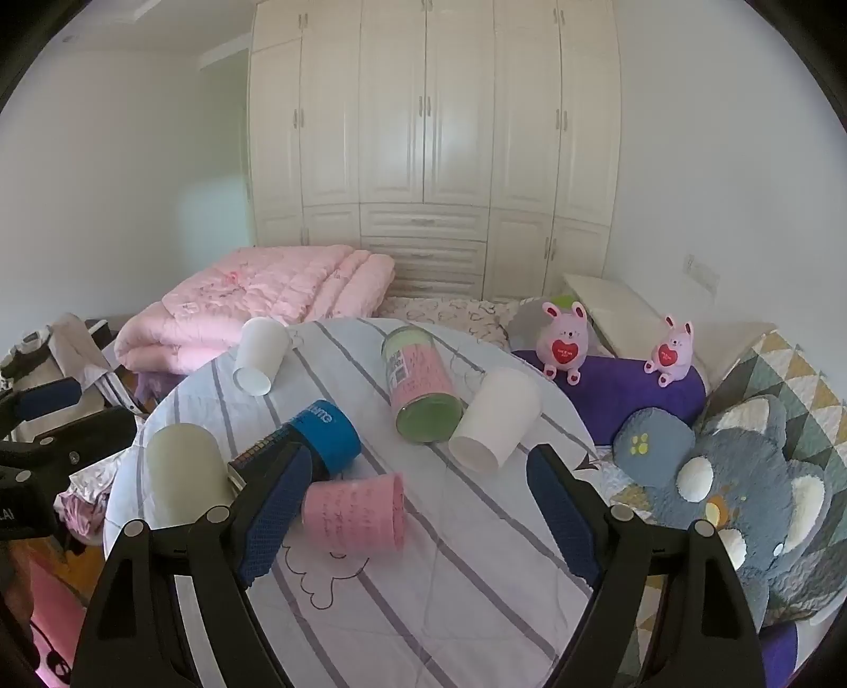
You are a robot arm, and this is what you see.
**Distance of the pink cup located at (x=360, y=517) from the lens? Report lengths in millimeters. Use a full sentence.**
From the viewpoint of this photo, the pink cup located at (x=360, y=517) is 198 millimeters away.

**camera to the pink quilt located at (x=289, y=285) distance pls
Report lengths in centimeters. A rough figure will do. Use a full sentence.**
From the lens, the pink quilt located at (x=289, y=285) is about 113 centimeters away.

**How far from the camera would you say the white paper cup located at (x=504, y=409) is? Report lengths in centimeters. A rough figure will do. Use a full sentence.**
The depth of the white paper cup located at (x=504, y=409) is 28 centimeters.

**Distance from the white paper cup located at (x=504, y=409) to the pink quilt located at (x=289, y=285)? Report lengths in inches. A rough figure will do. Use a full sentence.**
The actual distance between the pink quilt located at (x=289, y=285) and the white paper cup located at (x=504, y=409) is close to 42 inches.

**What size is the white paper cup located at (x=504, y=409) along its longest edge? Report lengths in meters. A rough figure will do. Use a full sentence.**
Tip to tip, the white paper cup located at (x=504, y=409) measures about 0.10 meters.

